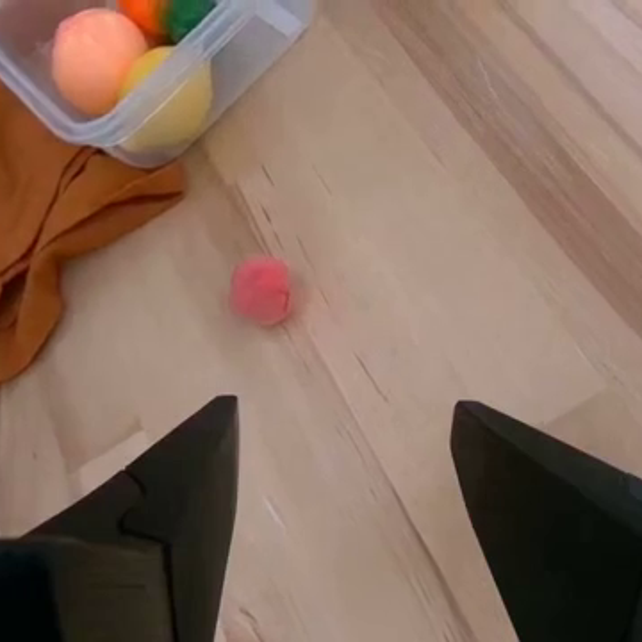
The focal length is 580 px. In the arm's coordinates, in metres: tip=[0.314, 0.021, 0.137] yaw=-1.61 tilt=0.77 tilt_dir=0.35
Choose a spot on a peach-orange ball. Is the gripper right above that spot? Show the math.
Peach-orange ball: at (97, 59)
Spot straight below the gripper: (427, 482)
Error right in the picture ≈ -0.141 m
Error up in the picture ≈ 0.206 m
Picture right, in the arm's axes = (cos(yaw), sin(yaw)) = (cos(-1.61), sin(-1.61)) = (-0.039, -0.999)
Picture up, in the arm's axes = (-sin(yaw), cos(yaw)) = (0.999, -0.039)
Move = error right * picture right + error up * picture up = -0.141 * (-0.039, -0.999) + 0.206 * (0.999, -0.039) = (0.211, 0.133) m
Goal = tip + move = (0.314, 0.021) + (0.211, 0.133) = (0.525, 0.154) m
Length of the move = sqrt(0.211^2 + 0.133^2) = 0.249 m
Lined up (within 0.02 m)? 0.249 >= 0.02, so no
